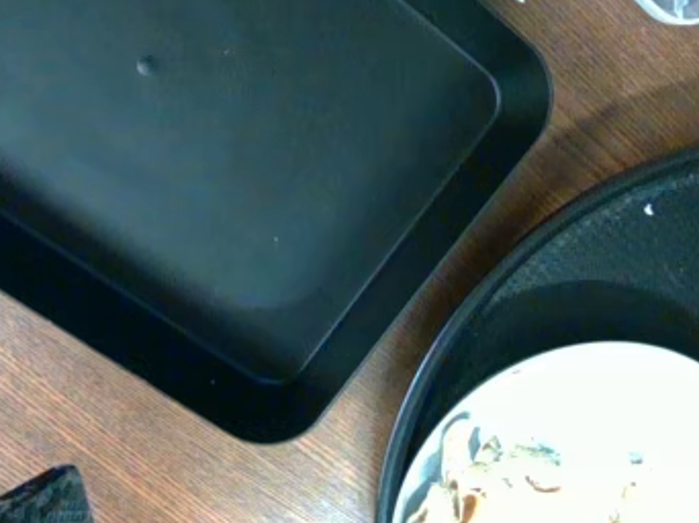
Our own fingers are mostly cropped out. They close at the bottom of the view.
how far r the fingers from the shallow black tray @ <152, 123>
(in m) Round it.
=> ~0.22m
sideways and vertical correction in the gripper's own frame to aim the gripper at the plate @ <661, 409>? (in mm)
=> 116mm to the right / 128mm down
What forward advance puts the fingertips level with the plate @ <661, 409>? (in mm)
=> ~183mm
